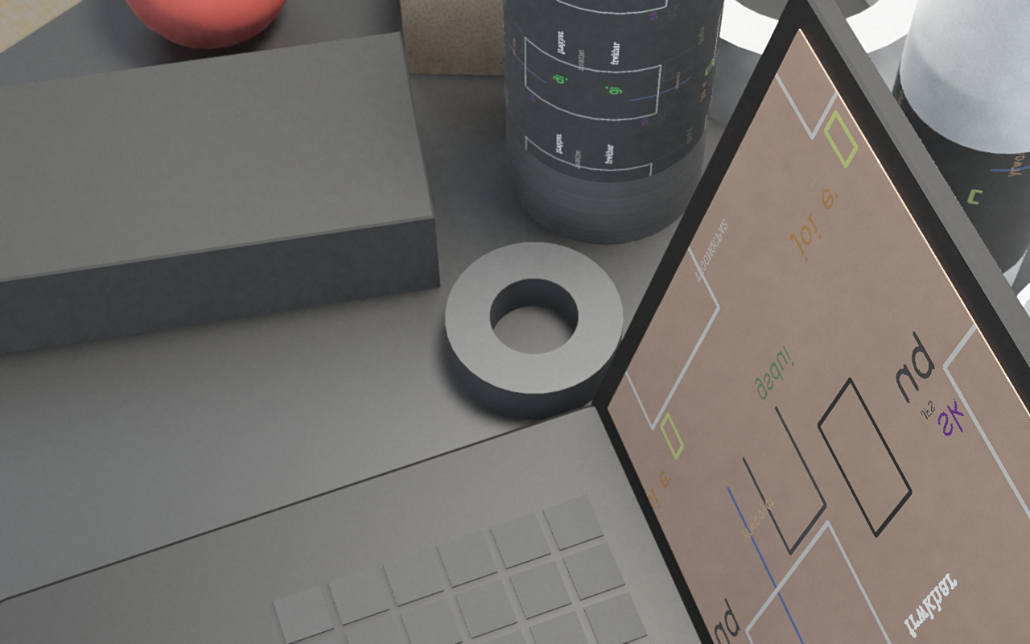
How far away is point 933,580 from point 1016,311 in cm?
7.9

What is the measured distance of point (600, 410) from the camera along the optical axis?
2.027 feet

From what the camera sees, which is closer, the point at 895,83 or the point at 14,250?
the point at 895,83

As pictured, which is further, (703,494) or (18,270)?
(18,270)

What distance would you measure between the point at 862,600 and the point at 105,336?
12.01 inches

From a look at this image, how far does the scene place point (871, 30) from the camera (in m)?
0.663

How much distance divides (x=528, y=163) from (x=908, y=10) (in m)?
0.156

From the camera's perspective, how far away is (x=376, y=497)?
0.604m

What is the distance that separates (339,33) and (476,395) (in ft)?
0.599

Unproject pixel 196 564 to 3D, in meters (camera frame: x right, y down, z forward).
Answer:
(-0.106, 0.081, 0.591)

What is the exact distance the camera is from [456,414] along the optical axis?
634 mm

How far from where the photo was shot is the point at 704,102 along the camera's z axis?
24.77 inches

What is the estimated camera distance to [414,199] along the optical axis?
0.626 m

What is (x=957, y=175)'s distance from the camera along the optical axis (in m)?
0.563

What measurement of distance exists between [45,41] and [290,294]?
172 millimetres

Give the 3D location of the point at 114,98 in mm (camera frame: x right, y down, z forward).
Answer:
(-147, -82, 651)

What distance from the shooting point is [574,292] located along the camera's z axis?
0.638 m

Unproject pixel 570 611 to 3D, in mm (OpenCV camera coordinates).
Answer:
(18, 95, 581)

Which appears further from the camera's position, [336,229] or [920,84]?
[336,229]

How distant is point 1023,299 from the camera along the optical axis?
52.3 cm

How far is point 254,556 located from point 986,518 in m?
0.262
